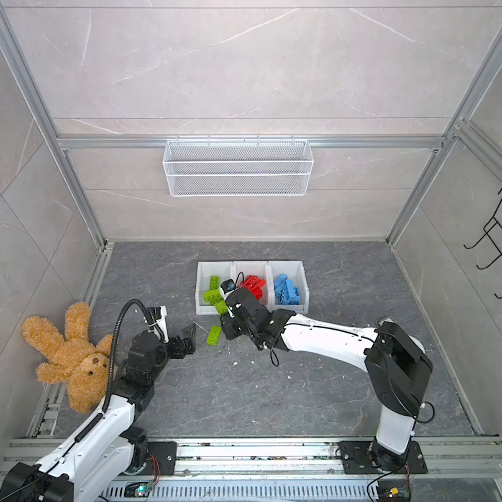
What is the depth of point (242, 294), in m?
0.676
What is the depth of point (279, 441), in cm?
78.3
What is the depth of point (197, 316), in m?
1.007
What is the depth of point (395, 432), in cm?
58.8
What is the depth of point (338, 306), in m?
1.040
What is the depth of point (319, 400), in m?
0.842
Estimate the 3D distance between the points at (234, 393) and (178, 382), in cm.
16.2
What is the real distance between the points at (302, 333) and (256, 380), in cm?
36.1
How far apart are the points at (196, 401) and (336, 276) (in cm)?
65.1
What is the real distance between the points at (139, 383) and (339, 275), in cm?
78.8
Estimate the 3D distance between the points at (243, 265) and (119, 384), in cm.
56.6
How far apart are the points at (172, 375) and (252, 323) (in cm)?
36.5
